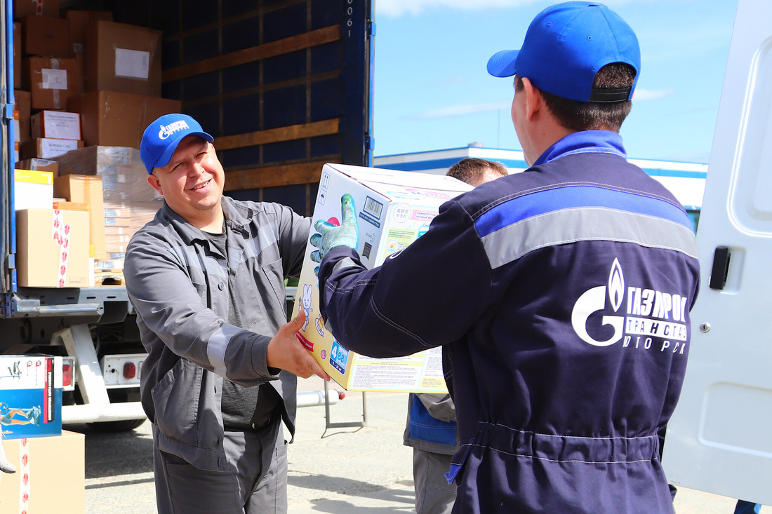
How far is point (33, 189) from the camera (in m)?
4.48
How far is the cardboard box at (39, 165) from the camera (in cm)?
583.2
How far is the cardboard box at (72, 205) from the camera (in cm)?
477.7
